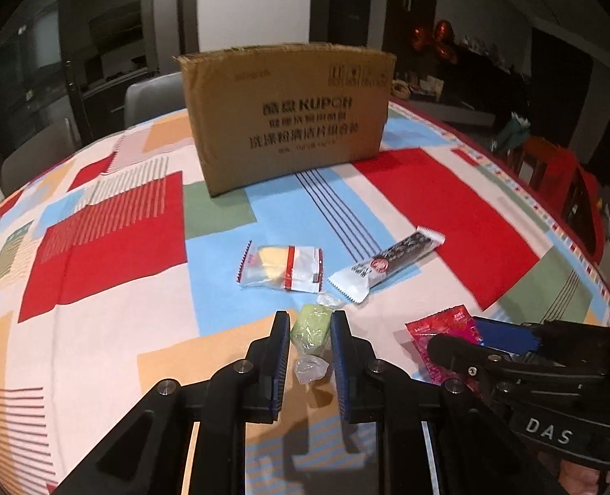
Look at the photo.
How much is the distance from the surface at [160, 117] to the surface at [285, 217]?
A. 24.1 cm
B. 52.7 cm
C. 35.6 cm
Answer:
B. 52.7 cm
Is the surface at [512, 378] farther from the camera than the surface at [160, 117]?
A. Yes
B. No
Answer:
B. No
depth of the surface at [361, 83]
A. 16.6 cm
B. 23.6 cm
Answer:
B. 23.6 cm
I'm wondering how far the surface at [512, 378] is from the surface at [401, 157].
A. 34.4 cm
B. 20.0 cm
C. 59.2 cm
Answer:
A. 34.4 cm
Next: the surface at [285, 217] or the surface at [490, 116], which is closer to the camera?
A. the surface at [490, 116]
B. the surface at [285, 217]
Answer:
B. the surface at [285, 217]
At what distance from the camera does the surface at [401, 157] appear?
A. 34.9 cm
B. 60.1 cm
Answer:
A. 34.9 cm
